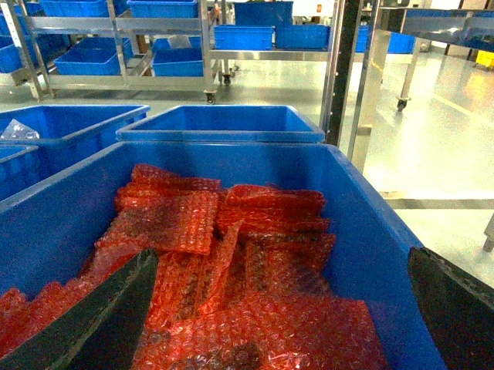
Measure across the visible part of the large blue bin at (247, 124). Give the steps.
Physical size ≈ 34.8 cm
Edge pixels: (133, 124), (312, 124)
Size in pixels = 312 - 133 = 179 px
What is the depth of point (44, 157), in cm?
49.8
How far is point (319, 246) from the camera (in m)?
0.40
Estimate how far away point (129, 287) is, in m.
0.08
